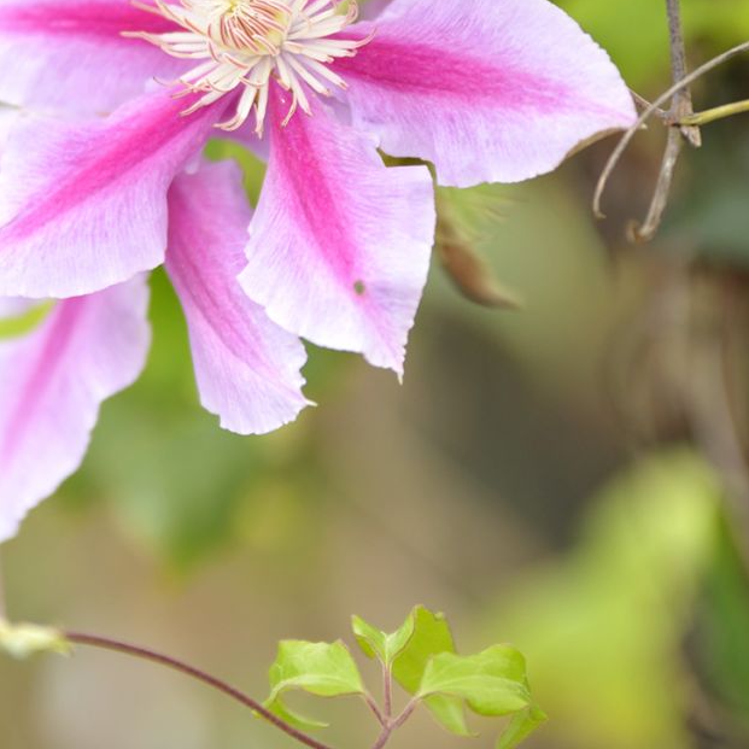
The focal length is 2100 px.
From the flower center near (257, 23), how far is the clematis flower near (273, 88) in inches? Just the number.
0.6

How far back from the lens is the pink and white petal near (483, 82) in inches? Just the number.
12.4

